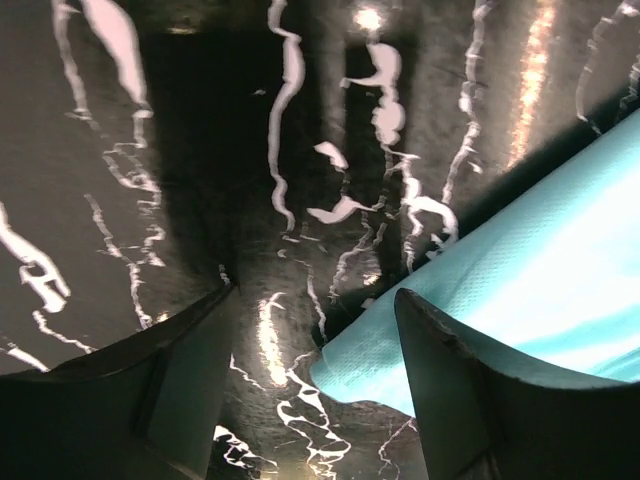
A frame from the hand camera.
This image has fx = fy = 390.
- hand lateral shift for the turquoise cloth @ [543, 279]: Right: 8.6 centimetres
